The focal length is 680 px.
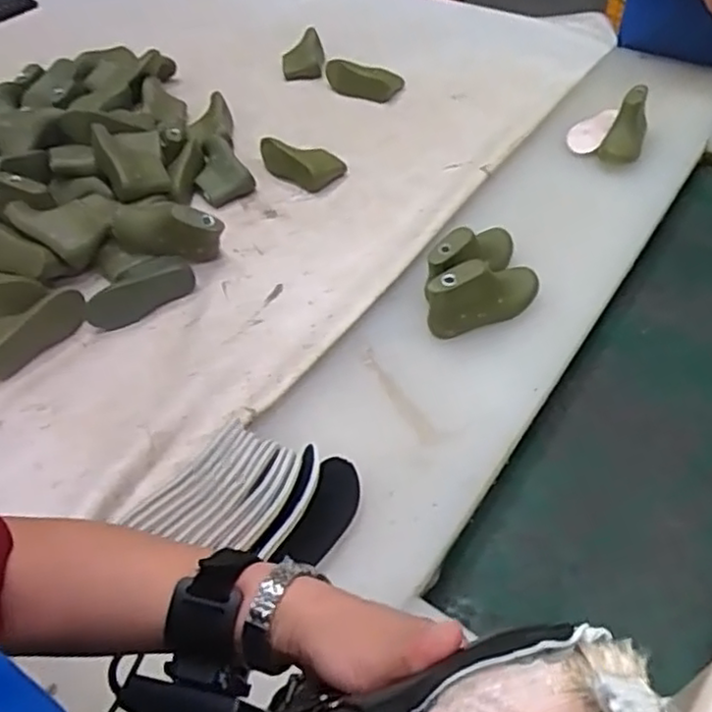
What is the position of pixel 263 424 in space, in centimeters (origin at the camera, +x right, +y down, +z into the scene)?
(-9.2, 6.8, 70.2)

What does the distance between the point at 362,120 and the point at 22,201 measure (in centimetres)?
53.1

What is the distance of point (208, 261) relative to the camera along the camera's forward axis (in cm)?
87.9

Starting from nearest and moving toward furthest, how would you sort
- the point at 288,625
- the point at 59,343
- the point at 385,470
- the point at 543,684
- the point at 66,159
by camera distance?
the point at 543,684, the point at 288,625, the point at 385,470, the point at 59,343, the point at 66,159

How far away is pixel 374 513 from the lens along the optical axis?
2.089 ft

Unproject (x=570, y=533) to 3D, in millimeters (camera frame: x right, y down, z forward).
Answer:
(208, 171, 653)

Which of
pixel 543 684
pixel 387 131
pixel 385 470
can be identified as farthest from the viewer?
pixel 387 131

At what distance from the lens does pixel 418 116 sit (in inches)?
43.50

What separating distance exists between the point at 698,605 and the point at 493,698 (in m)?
0.41

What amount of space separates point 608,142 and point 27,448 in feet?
2.84

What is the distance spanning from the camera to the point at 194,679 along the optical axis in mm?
370

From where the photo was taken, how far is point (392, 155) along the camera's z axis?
1.04 m

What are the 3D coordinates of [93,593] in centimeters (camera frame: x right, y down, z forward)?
(-13.5, 12.2, 37.2)

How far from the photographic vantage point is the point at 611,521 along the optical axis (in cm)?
65.5

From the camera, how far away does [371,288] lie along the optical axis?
2.717ft

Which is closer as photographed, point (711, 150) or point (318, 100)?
point (711, 150)

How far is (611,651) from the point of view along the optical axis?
10.99 inches

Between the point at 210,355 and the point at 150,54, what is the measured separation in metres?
0.64

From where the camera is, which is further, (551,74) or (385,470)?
(551,74)

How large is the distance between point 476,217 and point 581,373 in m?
0.25

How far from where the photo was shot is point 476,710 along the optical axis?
10.31 inches

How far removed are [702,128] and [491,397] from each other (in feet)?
2.16
